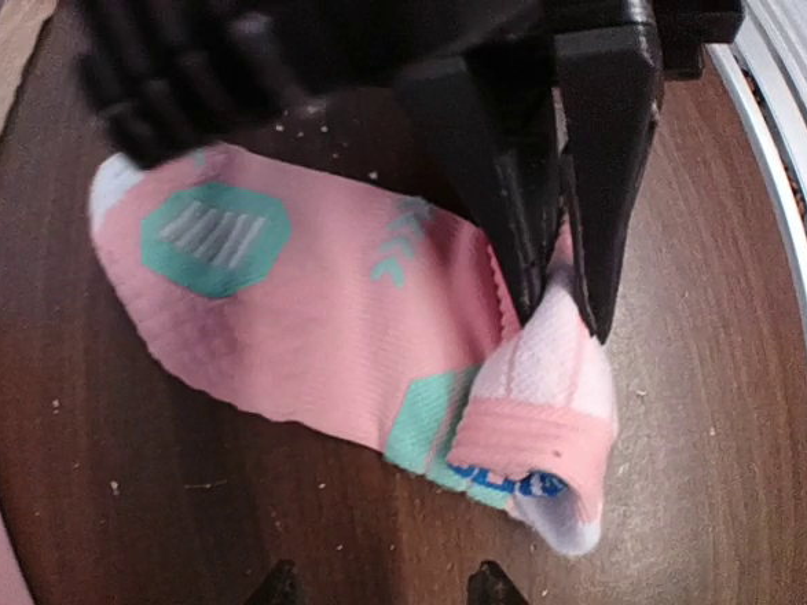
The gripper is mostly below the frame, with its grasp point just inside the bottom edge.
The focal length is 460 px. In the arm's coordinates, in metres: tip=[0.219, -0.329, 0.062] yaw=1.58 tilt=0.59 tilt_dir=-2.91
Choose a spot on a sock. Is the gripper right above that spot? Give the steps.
Sock: pixel (332, 303)
Going straight down, the gripper lands at: (409, 527)
Gap right in the image: about -0.024 m
Gap up in the image: about 0.073 m
Image right, in the arm's axes = (cos(yaw), sin(yaw)) = (cos(1.58), sin(1.58)) = (-0.009, 1.000)
Image up, in the arm's axes = (-sin(yaw), cos(yaw)) = (-1.000, -0.009)
Move = gap right * image right + gap up * image up = -0.024 * (-0.009, 1.000) + 0.073 * (-1.000, -0.009) = (-0.073, -0.025) m
Goal = tip + move = (0.219, -0.329) + (-0.073, -0.025) = (0.146, -0.354) m
Length of the move = sqrt((-0.073)^2 + (-0.025)^2) = 0.077 m
Lined up (within 0.02 m)? 0.077 >= 0.02, so no
